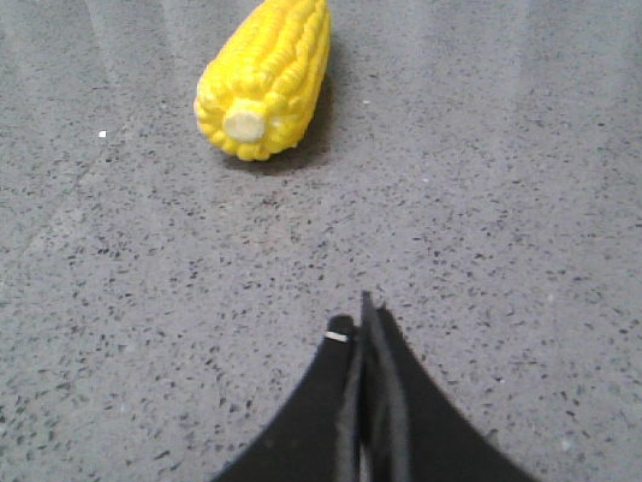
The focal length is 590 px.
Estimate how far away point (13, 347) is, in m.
0.180
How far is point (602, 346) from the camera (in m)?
0.179
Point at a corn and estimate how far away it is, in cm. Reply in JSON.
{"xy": [268, 70], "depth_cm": 23.9}
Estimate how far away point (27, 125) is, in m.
0.298
